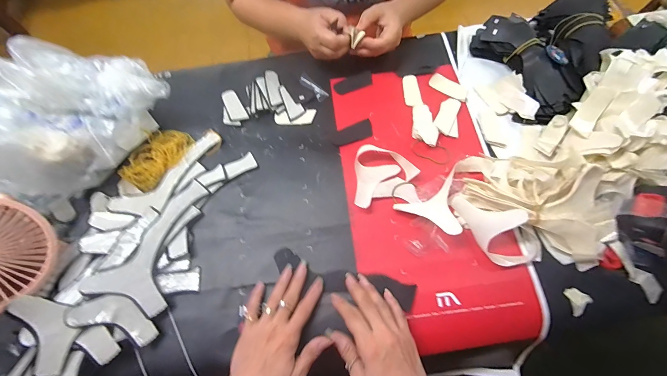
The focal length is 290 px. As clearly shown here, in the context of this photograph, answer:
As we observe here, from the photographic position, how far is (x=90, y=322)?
33.9cm

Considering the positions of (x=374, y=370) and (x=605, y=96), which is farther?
(x=605, y=96)

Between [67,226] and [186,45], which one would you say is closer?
[67,226]

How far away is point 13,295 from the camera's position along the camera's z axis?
321 millimetres

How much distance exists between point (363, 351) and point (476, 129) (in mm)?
370

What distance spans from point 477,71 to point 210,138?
0.47 meters

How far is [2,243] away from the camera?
1.068ft

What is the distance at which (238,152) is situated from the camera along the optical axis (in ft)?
1.57

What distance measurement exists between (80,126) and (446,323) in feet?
1.80

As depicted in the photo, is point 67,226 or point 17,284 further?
point 67,226

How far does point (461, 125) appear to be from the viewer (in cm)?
47.6

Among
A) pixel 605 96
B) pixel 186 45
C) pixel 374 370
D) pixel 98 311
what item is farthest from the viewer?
pixel 186 45

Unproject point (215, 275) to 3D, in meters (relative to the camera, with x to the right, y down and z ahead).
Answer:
(-0.163, 0.121, 0.406)

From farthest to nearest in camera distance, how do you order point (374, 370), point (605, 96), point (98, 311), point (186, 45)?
point (186, 45)
point (605, 96)
point (98, 311)
point (374, 370)

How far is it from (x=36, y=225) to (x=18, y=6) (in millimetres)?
1895

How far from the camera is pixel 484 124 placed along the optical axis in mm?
475

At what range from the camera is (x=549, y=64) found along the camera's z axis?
1.499 feet

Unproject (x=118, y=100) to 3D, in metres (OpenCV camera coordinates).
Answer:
(-0.308, -0.125, 0.421)

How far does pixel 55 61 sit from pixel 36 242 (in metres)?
0.25

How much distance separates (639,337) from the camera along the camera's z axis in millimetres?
900

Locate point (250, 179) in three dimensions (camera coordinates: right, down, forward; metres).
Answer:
(-0.131, -0.013, 0.463)

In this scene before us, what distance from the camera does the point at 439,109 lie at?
19.16 inches

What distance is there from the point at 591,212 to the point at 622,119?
13.1cm
